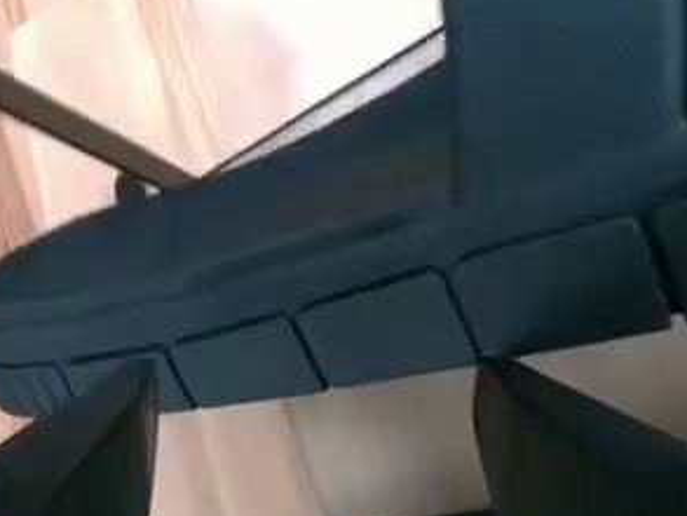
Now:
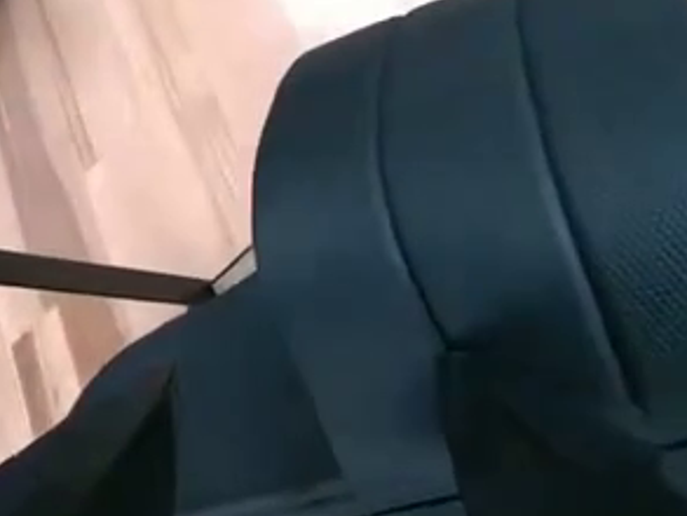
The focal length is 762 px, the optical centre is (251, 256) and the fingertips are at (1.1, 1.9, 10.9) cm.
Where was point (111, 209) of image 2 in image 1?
[38, 78]
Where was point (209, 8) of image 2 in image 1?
out of view
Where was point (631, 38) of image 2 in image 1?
out of view
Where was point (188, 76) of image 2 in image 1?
out of view
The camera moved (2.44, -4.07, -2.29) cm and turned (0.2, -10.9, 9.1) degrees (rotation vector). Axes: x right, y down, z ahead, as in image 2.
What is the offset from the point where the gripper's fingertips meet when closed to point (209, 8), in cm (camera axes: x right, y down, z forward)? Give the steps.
In image 1: out of view, so can't triangulate
Estimated depth: about 30.7 cm
Right of the camera = (x - centre x) * depth / focal length = (209 - 251) * 30.7 / 762 = -1.7 cm
Down from the camera = (y - centre y) * depth / focal length = (8 - 256) * 30.7 / 762 = -10.0 cm
From the fingertips = (right, down, depth) - fingertips = (-1.7, -10.0, 30.7) - (1.1, 1.9, 10.9) = (-2.8, -11.9, 19.8) cm
Would the fingertips close on that exact spot? no
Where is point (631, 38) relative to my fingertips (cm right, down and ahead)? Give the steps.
In image 1: out of view, so can't triangulate
Estimated depth: about 9.7 cm
Right of the camera = (x - centre x) * depth / focal length = (631 - 251) * 9.7 / 762 = 4.8 cm
Down from the camera = (y - centre y) * depth / focal length = (38 - 256) * 9.7 / 762 = -2.8 cm
From the fingertips = (right, down, depth) - fingertips = (4.8, -2.8, 9.7) - (1.1, 1.9, 10.9) = (3.7, -4.7, -1.2) cm
Would the fingertips close on that exact spot? no
